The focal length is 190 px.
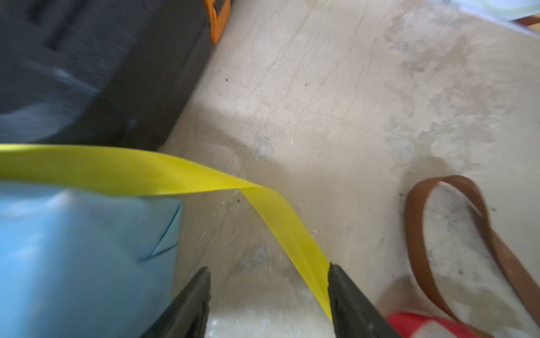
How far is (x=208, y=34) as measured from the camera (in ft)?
0.39

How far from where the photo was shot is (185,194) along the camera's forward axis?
12.4cm

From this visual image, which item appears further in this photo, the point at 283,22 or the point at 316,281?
the point at 283,22

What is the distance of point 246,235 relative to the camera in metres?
0.12

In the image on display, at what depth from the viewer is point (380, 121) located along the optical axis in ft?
0.50

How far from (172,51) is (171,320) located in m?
0.10

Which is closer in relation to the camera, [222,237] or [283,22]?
[222,237]

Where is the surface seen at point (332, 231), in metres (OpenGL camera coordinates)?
(0.044, -0.041, -0.131)

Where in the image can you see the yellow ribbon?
[175,172]

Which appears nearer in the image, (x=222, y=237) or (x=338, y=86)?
(x=222, y=237)

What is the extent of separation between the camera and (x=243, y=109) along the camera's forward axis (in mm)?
142

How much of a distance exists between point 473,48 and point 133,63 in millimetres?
284

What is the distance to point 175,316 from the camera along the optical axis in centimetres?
6.4

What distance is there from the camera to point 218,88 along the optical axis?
143 mm

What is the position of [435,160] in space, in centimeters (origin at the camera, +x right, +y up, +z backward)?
(13.5, 0.6, -15.2)

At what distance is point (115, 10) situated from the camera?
0.07 meters

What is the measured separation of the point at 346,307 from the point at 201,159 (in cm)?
11.1

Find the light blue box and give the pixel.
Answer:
(72, 248)

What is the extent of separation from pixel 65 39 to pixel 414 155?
0.21 metres
